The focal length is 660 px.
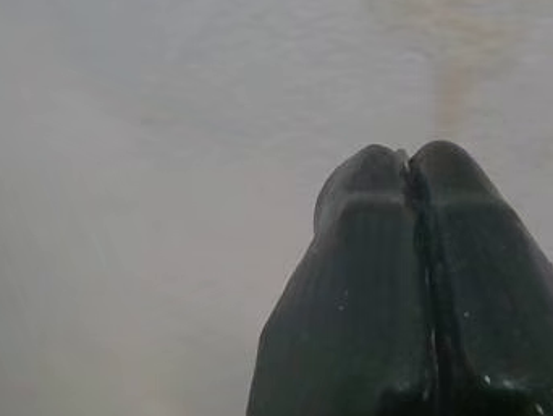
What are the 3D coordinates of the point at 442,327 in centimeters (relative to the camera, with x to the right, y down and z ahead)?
(1.6, 1.1, 6.3)

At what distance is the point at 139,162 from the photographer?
38.4cm

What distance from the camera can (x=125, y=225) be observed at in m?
0.433

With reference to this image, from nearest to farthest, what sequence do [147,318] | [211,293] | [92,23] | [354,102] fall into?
[354,102], [92,23], [211,293], [147,318]

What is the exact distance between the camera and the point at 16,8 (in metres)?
0.359

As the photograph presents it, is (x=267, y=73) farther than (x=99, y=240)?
No

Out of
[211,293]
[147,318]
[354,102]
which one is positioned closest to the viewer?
[354,102]

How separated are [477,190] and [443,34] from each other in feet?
0.559

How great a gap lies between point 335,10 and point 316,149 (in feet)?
0.238

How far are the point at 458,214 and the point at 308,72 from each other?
8.48 inches

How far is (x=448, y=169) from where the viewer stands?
0.084 meters

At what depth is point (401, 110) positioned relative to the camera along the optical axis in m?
0.264

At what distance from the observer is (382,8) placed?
0.240 meters

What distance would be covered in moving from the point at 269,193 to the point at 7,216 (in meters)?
0.264

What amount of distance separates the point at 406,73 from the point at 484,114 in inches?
1.36

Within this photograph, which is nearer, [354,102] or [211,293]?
[354,102]

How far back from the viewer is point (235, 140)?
329mm

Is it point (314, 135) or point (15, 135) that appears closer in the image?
point (314, 135)

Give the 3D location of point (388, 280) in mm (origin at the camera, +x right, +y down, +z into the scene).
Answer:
(11, 7, 65)

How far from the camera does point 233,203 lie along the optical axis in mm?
360

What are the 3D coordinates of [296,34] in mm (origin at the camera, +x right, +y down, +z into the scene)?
(9, -73, 269)

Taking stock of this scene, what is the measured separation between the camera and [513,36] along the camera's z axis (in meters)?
0.218

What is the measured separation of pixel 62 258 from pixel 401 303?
0.477m
